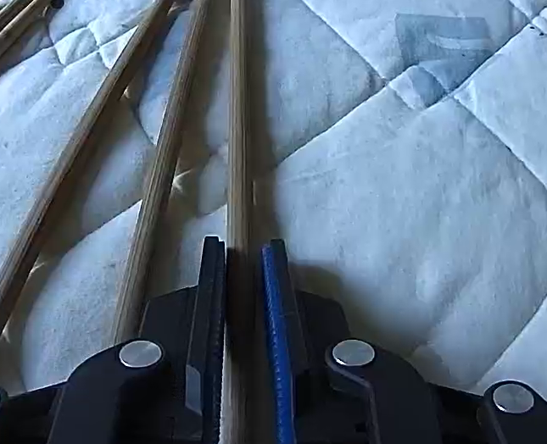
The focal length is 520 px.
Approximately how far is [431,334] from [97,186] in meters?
0.099

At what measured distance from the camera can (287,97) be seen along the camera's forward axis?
6.37 inches

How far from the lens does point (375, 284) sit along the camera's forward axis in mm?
131

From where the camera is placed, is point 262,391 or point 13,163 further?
point 13,163

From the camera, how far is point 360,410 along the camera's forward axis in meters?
0.078

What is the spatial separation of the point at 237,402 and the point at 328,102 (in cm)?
9.5

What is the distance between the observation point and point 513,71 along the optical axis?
0.549 ft

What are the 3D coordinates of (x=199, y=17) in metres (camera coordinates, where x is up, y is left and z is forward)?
(0.073, 0.026, 0.175)

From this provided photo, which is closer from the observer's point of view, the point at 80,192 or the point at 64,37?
the point at 80,192

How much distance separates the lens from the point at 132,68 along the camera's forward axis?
164 millimetres

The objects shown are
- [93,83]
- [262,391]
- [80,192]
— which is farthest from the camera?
[93,83]

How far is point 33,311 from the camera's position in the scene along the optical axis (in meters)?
0.124

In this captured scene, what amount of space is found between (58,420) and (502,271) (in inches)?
4.45

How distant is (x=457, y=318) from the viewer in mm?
126

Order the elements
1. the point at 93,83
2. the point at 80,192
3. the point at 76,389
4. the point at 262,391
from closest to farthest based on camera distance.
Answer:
1. the point at 76,389
2. the point at 262,391
3. the point at 80,192
4. the point at 93,83

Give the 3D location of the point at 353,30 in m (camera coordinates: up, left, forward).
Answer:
(0.068, -0.029, 0.177)

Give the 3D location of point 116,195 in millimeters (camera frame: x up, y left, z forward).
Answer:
(7, 44, 143)

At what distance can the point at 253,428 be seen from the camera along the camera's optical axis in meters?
0.112

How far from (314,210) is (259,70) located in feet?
0.182

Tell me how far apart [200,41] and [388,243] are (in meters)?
0.095

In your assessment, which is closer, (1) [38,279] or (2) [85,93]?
(1) [38,279]

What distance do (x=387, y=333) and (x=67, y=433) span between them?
83 millimetres

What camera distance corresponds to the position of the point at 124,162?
148 millimetres
